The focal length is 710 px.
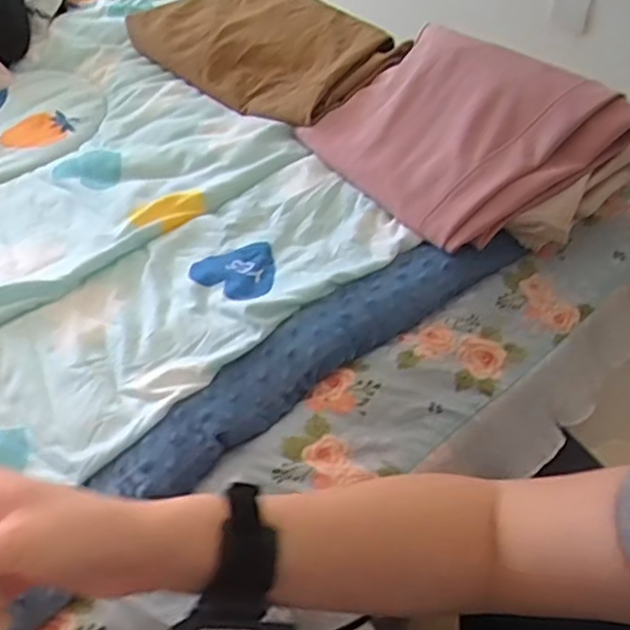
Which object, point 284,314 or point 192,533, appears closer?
point 192,533

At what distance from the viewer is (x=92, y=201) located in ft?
2.56

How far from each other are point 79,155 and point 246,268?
31.6 centimetres

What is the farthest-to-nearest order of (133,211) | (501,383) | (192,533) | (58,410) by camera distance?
(133,211) → (501,383) → (58,410) → (192,533)

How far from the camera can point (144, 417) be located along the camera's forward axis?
1.855ft

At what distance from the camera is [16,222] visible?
2.514 feet

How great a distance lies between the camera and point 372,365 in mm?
620

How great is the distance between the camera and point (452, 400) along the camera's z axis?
0.62 m

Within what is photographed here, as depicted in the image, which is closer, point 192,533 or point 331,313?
point 192,533

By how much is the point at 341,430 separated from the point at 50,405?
24.5cm

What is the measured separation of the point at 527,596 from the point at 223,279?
38.1 centimetres

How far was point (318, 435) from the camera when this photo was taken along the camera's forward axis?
22.88 inches

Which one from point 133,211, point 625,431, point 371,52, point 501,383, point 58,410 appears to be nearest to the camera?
point 58,410

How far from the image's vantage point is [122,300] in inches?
25.81

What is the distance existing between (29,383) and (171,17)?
1.959 ft

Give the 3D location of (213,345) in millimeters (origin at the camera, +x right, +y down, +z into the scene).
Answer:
(-87, 26, 601)

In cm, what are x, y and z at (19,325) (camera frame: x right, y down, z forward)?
(-27.2, 1.0, 64.0)

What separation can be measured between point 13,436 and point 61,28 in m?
0.75

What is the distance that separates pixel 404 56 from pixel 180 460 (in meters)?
0.52

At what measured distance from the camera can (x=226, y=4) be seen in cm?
97.2

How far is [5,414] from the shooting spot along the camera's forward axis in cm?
58.4

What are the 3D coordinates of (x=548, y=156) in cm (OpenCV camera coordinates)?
(22.2, -15.0, 67.8)
